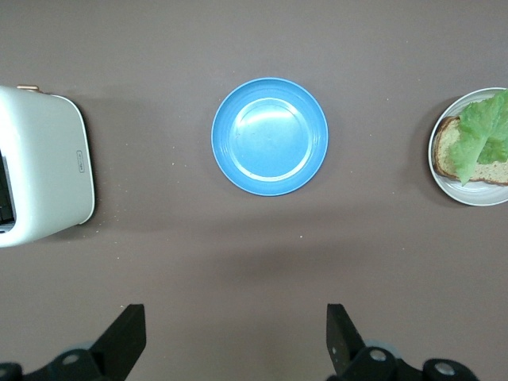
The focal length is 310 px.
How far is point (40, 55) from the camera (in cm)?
53.6
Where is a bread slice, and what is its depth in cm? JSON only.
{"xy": [494, 174], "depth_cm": 53.0}
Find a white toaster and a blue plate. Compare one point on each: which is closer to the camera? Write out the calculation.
White toaster: at (46, 180), depth ≈ 43.9 cm
Blue plate: at (268, 128), depth ≈ 53.9 cm
Compare the depths: 43.9 < 53.9
Closer: white toaster
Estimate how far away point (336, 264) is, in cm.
58.2
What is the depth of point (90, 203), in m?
0.548
